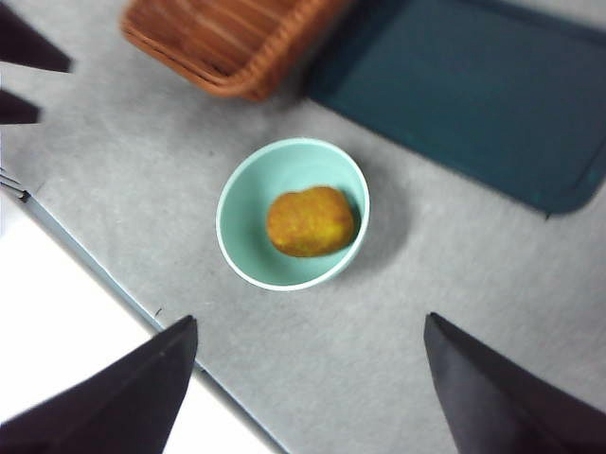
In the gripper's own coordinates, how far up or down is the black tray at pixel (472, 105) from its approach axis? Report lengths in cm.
up by 3.7
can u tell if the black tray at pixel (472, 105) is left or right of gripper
right
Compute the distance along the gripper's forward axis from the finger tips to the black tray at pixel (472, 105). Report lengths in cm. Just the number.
26.1
